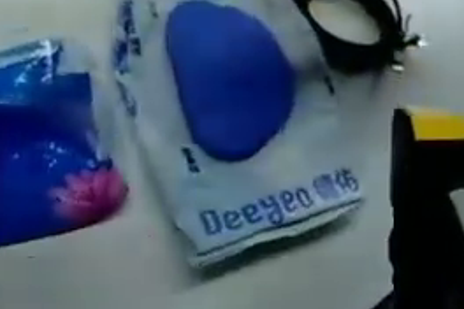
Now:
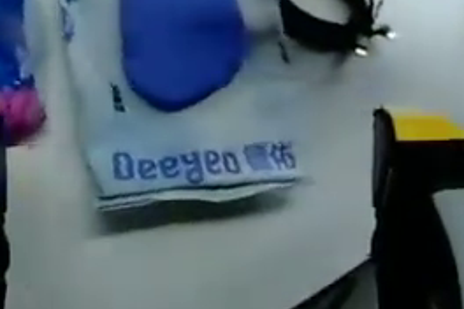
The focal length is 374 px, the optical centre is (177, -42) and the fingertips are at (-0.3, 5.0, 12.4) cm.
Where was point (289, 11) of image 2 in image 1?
[326, 41]
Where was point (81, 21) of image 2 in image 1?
[139, 91]
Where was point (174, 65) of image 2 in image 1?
[235, 118]
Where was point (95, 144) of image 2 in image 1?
[180, 207]
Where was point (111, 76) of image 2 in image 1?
[180, 139]
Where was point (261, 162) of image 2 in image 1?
[329, 191]
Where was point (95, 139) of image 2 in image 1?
[179, 202]
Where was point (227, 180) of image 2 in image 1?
[303, 214]
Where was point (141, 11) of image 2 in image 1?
[194, 70]
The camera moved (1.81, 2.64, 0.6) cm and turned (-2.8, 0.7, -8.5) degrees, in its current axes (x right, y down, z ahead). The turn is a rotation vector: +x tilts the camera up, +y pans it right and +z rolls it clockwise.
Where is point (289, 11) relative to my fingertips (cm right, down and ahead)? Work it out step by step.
Same point in image 1: (326, 41)
Lens distortion: too large to triangulate
Estimated depth ≈ 24.5 cm
Right of the camera ≈ 7.6 cm
Down from the camera ≈ 3.6 cm
Offset = (right, down, depth) - fingertips = (7.6, 3.6, 24.5) - (-0.3, 5.0, 12.4) = (7.9, -1.4, 12.1) cm
Is that point where the fingertips would close? no
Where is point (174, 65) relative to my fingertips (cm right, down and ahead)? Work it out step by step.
Same point in image 1: (235, 118)
Lens distortion: too large to triangulate
Estimated depth ≈ 18.8 cm
Right of the camera ≈ -0.2 cm
Down from the camera ≈ 5.6 cm
Offset = (right, down, depth) - fingertips = (-0.2, 5.6, 18.8) - (-0.3, 5.0, 12.4) = (0.1, 0.6, 6.4) cm
Is that point where the fingertips would close? no
